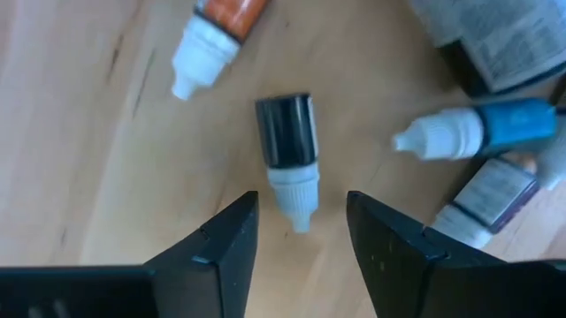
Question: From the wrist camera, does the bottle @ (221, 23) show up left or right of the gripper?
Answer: Left

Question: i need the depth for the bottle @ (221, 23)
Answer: 0.09 meters

